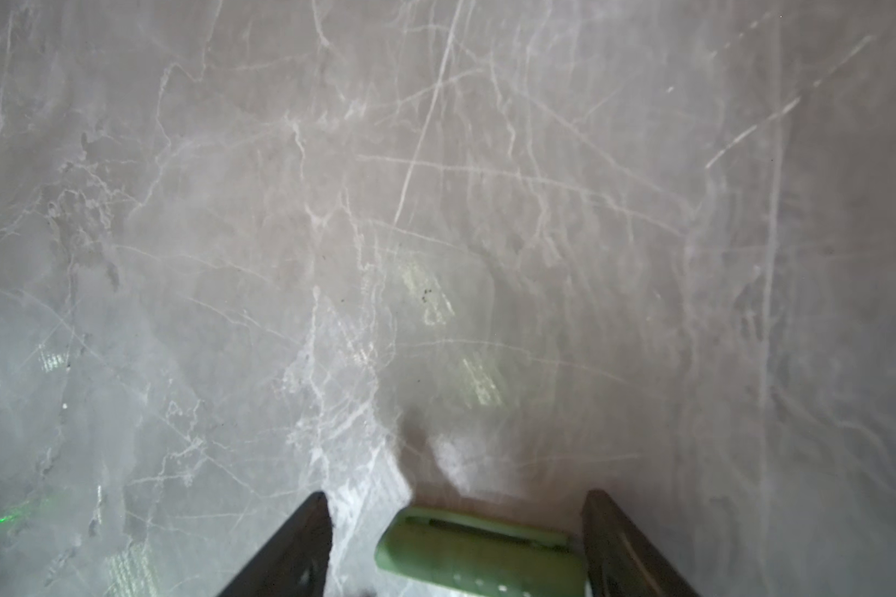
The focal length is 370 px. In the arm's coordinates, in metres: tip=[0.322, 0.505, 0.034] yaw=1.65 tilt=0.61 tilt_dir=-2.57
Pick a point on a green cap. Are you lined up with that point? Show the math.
Green cap: pixel (483, 567)
Where the gripper would land, going straight down: (468, 486)
Offset right in the image ≈ 0.007 m
Offset up in the image ≈ -0.015 m
Image right, in the arm's axes = (cos(yaw), sin(yaw)) = (cos(1.65), sin(1.65)) = (-0.079, 0.997)
Image up, in the arm's axes = (-sin(yaw), cos(yaw)) = (-0.997, -0.079)
Move = offset right * image right + offset up * image up = 0.007 * (-0.079, 0.997) + (-0.015) * (-0.997, -0.079) = (0.014, 0.008) m
Goal = tip + move = (0.322, 0.505) + (0.014, 0.008) = (0.336, 0.513) m
Distance to move = sqrt(0.014^2 + 0.008^2) = 0.016 m
Lined up (within 0.02 m)? 0.016 < 0.02, so yes
